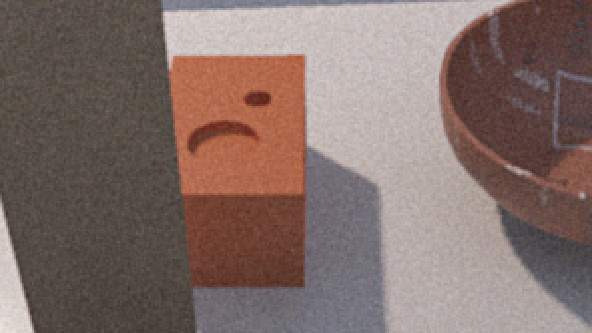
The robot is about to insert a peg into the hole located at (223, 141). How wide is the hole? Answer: 32 millimetres
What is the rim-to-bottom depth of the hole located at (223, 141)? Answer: 5 millimetres
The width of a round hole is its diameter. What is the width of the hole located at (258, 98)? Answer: 13 millimetres
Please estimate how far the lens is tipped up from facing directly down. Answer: 52°
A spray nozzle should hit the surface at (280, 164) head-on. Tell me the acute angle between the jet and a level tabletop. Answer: 90°
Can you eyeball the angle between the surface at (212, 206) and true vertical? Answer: 1°
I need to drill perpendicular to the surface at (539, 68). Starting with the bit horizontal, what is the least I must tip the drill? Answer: 44°
